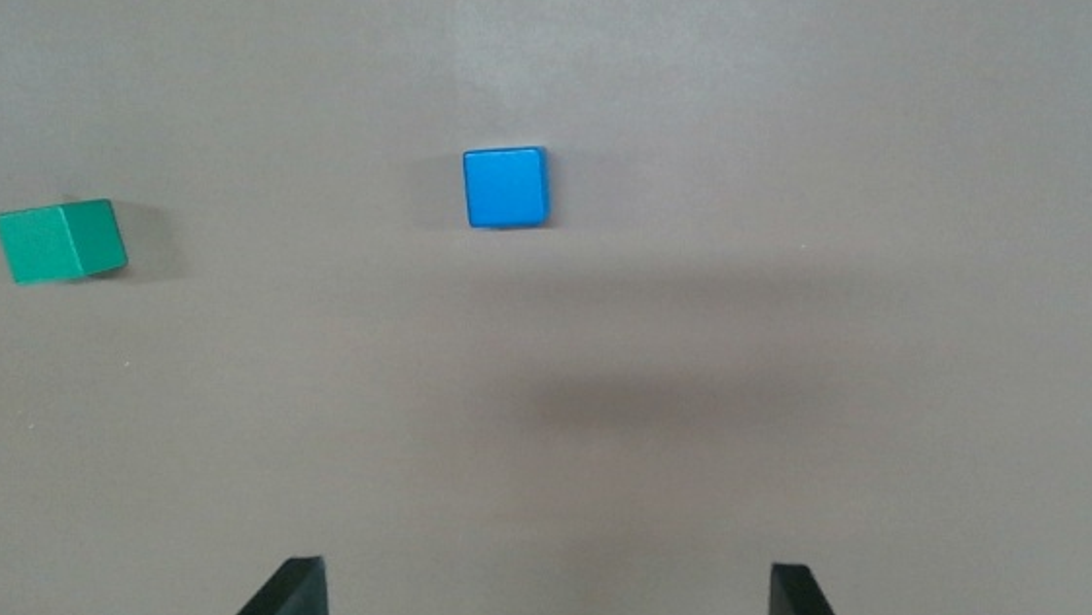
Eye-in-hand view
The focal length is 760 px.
> the blue block at (507, 180) how wide
No need to be exact.
6 cm
